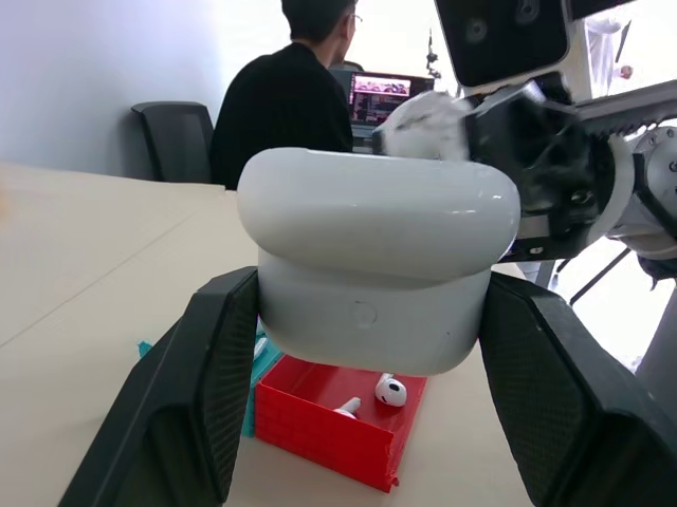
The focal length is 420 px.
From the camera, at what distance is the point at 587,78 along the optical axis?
14.8 cm

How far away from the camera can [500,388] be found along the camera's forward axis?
0.271 feet

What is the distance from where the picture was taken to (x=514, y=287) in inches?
3.28

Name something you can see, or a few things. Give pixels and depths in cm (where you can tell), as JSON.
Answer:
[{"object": "white case", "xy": [377, 269], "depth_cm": 8.1}, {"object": "low red tray", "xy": [339, 427], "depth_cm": 20.7}, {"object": "person", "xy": [287, 106]}]

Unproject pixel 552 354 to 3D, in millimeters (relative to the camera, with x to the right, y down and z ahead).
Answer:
(34, 15, 64)

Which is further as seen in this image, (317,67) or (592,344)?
(317,67)

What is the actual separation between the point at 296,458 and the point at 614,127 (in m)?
0.218

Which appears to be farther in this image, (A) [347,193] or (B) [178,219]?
(B) [178,219]

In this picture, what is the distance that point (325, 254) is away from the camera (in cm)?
8.1

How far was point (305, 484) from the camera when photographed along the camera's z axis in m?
0.223

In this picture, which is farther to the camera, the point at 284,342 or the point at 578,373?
the point at 284,342

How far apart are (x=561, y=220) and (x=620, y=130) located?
3.2 centimetres

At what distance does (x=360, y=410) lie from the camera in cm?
27.0

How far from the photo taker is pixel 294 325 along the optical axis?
0.094m

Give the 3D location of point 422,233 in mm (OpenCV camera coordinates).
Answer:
(16, -4, 75)

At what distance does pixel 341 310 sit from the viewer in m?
0.090

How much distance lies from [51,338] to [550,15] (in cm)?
37.3

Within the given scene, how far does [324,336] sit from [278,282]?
0.052ft
